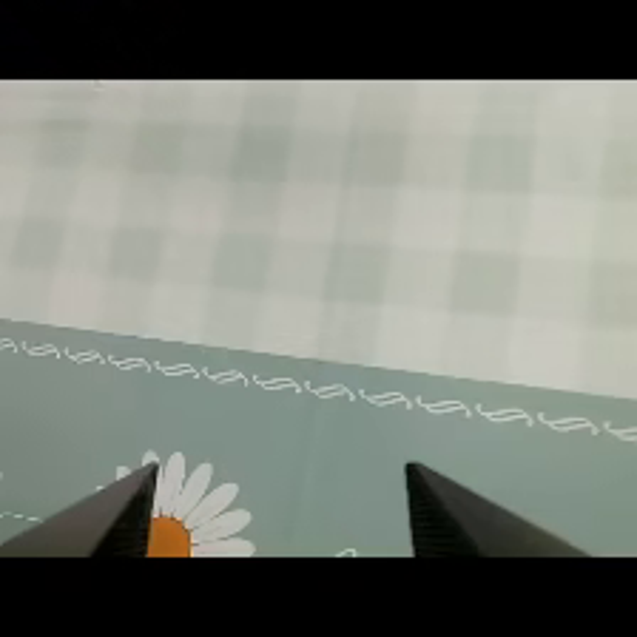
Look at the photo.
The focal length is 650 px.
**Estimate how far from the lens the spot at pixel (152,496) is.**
about 187 mm

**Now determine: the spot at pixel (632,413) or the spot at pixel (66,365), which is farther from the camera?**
the spot at pixel (66,365)

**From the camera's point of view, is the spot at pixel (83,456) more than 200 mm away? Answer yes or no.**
yes

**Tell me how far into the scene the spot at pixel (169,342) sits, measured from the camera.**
about 442 mm

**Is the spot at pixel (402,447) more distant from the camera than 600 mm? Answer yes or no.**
no

